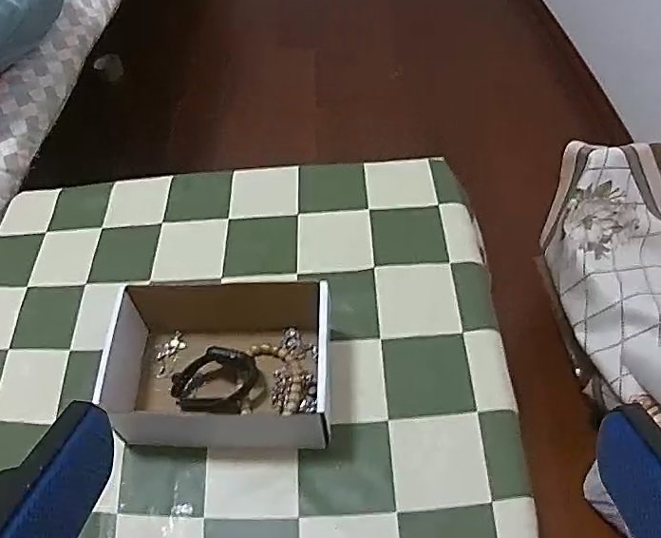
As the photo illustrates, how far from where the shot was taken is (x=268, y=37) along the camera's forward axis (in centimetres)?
174.2

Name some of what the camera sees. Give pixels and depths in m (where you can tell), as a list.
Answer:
- band (221, 380)
- beads (291, 373): 0.510 m

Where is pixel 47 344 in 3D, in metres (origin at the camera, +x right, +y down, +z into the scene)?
(-0.288, 0.079, 0.547)

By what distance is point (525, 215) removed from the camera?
4.012ft

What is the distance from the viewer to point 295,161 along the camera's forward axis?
4.473 feet

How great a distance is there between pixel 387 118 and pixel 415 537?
1.189 m

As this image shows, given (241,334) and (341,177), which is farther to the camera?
(341,177)

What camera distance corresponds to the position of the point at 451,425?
475 mm

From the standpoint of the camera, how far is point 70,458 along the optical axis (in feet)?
0.310

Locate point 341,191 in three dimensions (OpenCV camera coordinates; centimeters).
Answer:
(1.2, -8.6, 65.2)

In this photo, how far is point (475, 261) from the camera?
582 millimetres

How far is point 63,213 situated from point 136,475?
0.352m

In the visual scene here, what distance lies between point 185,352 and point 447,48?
4.671 ft

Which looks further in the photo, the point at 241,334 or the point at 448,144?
the point at 448,144

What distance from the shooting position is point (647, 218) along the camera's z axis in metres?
0.862

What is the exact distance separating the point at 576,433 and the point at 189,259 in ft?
2.300

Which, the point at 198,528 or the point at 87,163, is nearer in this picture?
the point at 198,528

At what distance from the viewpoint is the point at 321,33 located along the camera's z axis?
1.735 metres
